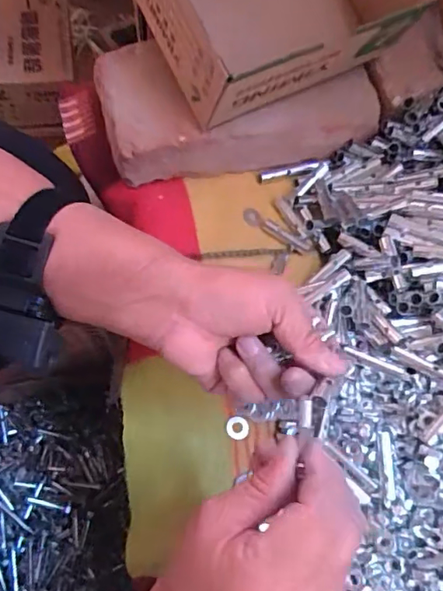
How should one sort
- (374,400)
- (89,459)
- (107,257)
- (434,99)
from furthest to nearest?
(89,459) → (434,99) → (374,400) → (107,257)

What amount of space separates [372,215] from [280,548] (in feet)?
0.99

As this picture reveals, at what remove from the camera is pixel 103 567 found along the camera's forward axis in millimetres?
582

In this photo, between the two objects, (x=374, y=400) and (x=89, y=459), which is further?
(x=89, y=459)

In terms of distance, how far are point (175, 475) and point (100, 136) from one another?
12.36 inches

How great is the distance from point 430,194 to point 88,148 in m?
0.30

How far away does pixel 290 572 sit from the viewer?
215mm

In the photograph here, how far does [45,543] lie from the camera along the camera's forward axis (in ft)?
1.89

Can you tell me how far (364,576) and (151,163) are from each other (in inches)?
13.65

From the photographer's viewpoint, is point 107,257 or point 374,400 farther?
point 374,400

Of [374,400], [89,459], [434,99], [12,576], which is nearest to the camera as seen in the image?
[374,400]

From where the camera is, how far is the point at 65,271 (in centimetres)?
30.3

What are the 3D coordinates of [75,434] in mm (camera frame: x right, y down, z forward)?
(-205, 193, 684)

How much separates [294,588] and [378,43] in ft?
1.33

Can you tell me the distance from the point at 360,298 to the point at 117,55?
28.6cm

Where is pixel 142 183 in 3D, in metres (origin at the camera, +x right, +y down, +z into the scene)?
(-0.073, -0.097, 0.456)

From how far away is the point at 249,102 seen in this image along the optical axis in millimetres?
412

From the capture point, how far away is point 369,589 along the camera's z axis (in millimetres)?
338

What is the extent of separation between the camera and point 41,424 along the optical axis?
0.68 meters

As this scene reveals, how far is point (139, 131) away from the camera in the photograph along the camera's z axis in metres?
0.41

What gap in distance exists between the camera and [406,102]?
1.554ft

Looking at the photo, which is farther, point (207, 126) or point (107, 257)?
point (207, 126)

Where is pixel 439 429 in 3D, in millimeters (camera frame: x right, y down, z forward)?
(141, 90, 356)
